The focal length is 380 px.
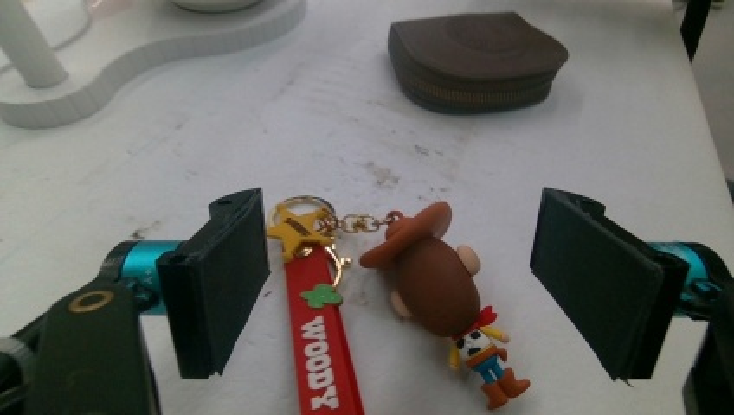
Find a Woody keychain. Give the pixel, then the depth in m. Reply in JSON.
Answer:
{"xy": [438, 289], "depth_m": 0.127}

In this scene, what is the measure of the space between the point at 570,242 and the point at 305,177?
131mm

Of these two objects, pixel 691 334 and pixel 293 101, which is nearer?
pixel 691 334

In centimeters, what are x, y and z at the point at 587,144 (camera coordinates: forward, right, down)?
(22.5, 13.4, -3.7)

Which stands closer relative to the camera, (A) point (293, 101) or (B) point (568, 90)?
(A) point (293, 101)

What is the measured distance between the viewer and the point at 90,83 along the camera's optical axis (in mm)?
210

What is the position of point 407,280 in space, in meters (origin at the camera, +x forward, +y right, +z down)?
(0.133, 0.015, 0.027)

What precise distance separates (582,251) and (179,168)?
0.588 feet

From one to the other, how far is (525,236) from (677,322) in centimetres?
6.4

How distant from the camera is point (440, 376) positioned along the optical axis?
12.9 cm

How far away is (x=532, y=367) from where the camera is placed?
133mm

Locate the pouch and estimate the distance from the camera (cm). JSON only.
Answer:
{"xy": [476, 57], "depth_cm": 22.4}

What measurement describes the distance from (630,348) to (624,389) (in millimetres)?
81

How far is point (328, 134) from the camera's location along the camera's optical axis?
0.214m

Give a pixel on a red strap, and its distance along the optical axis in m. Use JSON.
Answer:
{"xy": [321, 344], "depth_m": 0.126}

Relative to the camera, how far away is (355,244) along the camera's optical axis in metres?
0.164

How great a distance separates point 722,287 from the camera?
7.1 cm

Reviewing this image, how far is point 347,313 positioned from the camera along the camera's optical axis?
142mm

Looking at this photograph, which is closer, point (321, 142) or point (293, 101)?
point (321, 142)

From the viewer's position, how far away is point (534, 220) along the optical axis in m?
0.181
